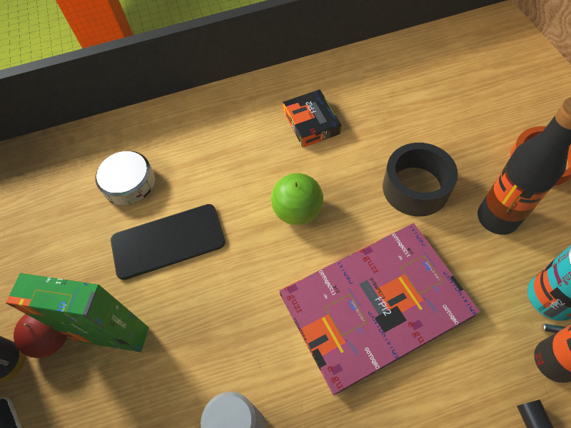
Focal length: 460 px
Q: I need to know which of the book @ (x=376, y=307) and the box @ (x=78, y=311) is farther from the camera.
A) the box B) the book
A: B) the book
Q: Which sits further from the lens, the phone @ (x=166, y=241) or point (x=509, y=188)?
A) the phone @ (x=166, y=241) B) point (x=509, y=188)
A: A) the phone @ (x=166, y=241)
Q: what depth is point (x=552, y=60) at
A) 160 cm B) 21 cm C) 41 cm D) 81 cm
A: D) 81 cm
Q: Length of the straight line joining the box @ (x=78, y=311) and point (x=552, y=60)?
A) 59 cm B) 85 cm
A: B) 85 cm
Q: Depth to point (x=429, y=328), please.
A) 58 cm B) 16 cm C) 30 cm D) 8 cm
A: A) 58 cm
